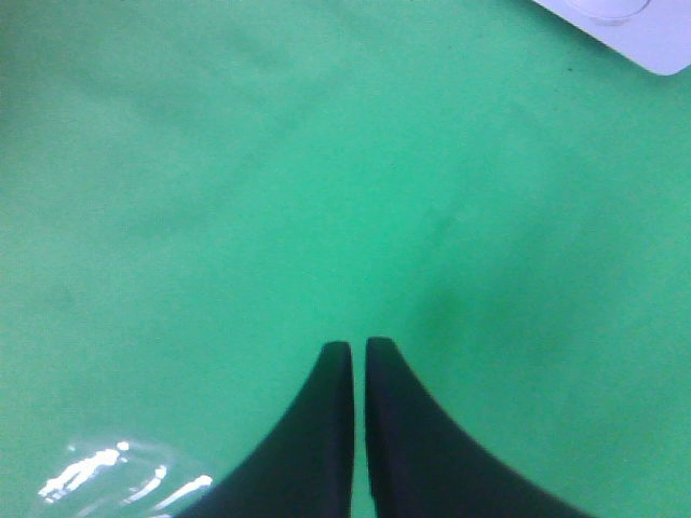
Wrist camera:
distance from camera to the spot at pixel (44, 375)? Round it.
Answer: roughly 22 centimeters
In this image, is the spot at pixel (606, 92) over 12 centimeters away from the camera?
Answer: yes
How big is the depth gap between the spot at pixel (352, 290) and the spot at pixel (297, 491)? Round it.
Answer: roughly 16 centimeters
What's the distance from my viewpoint to the spot at pixel (326, 55)? Round it.
Answer: roughly 23 centimeters
What's the camera depth reading for the spot at pixel (108, 81)? Round it.
Answer: roughly 22 centimeters
How far do you reckon the spot at pixel (44, 375) is from the spot at pixel (297, 491)? Round it.
Answer: roughly 19 centimeters
